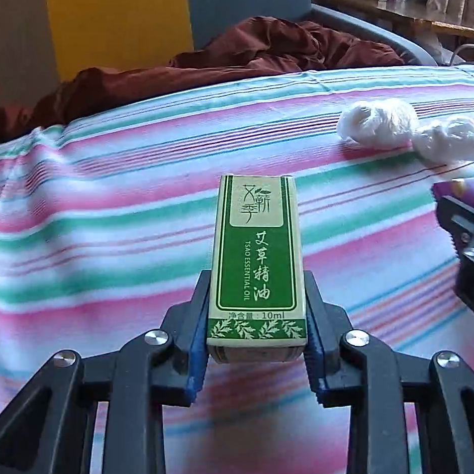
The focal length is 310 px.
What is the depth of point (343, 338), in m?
0.076
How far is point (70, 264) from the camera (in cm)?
15.4
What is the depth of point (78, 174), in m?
0.213
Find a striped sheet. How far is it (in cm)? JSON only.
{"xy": [62, 237], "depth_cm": 16.7}
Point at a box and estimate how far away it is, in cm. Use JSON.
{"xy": [258, 320], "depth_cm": 8.9}
